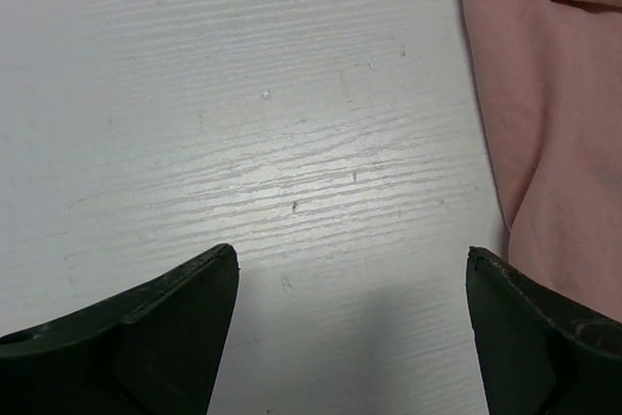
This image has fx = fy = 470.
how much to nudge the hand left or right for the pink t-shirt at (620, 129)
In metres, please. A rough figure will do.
About 0.13 metres right, I think.

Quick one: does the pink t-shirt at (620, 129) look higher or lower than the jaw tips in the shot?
The pink t-shirt at (620, 129) is higher in the shot.

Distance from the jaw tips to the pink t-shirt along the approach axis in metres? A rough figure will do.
0.10 metres in the pointing direction.

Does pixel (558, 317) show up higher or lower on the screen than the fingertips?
Pixel (558, 317) is lower in the image.

